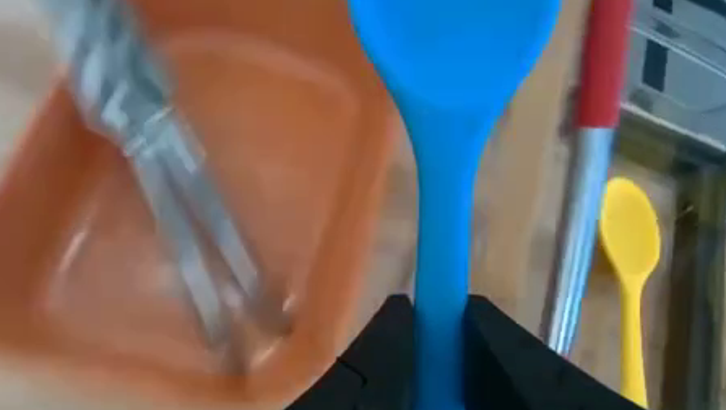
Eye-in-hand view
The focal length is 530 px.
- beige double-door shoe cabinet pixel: not in frame
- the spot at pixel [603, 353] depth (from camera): 10.4 inches
